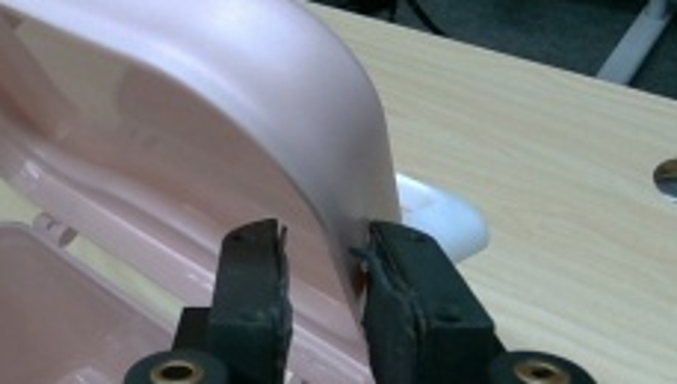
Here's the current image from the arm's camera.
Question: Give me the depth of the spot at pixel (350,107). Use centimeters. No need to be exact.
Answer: Looks like 10 centimeters.

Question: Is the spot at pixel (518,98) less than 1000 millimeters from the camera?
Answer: yes

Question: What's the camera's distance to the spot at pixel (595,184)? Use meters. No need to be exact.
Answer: 0.46 meters, roughly.

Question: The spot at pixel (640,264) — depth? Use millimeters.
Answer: I'd say 414 millimeters.

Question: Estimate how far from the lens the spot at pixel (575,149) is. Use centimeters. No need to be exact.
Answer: Its depth is about 49 centimeters.

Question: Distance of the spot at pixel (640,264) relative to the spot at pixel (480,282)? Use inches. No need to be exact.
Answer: Around 4 inches, point to point.

